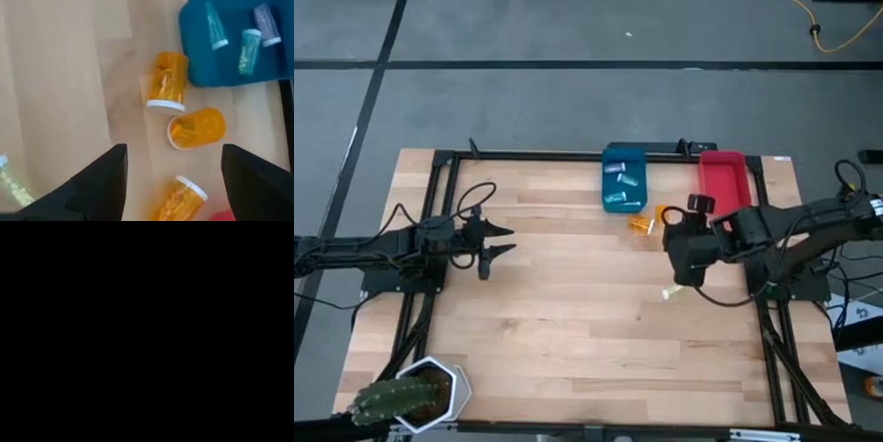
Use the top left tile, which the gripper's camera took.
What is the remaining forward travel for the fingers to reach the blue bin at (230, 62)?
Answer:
31.2 centimetres.
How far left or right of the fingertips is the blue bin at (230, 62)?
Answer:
Right 11.7 centimetres.
